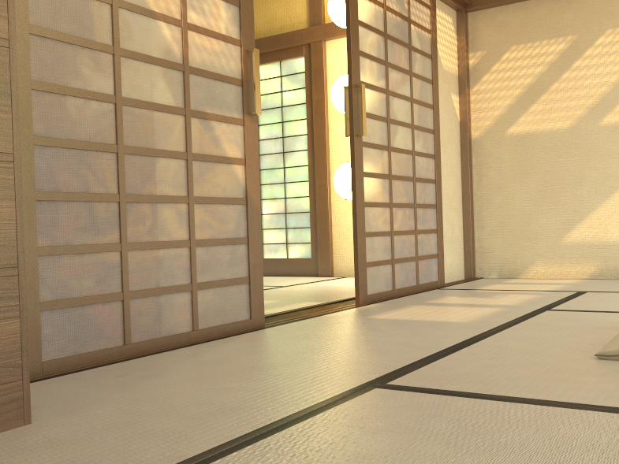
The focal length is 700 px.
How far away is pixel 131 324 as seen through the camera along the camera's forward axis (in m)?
2.60

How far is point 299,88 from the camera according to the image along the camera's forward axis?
6792 mm

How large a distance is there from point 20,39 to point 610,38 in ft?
14.8

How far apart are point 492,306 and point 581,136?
7.60 ft

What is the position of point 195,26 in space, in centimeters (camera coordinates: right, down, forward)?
(-48, -86, 294)

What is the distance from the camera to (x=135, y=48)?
8.71ft

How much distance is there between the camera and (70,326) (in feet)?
7.76

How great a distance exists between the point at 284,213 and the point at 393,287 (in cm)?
263

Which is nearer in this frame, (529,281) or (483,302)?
(483,302)

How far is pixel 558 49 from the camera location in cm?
550

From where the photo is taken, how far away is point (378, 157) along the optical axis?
4.34 m

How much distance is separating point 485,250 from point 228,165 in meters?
3.33

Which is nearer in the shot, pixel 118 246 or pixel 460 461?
pixel 460 461

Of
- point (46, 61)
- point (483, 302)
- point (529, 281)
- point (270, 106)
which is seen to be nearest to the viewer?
point (46, 61)

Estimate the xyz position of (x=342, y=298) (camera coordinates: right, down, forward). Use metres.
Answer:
(0.21, 0.43, 4.49)

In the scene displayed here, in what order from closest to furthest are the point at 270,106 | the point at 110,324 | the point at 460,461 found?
the point at 460,461 → the point at 110,324 → the point at 270,106

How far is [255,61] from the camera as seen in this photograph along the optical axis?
10.5ft

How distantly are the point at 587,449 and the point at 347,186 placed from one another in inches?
171

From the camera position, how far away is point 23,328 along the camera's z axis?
1.66 metres

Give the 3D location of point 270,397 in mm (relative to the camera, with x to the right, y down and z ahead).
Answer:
(-103, 443, 1863)

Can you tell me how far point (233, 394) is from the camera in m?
1.91

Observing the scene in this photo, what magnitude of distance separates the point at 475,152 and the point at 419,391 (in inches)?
169

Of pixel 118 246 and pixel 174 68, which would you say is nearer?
pixel 118 246
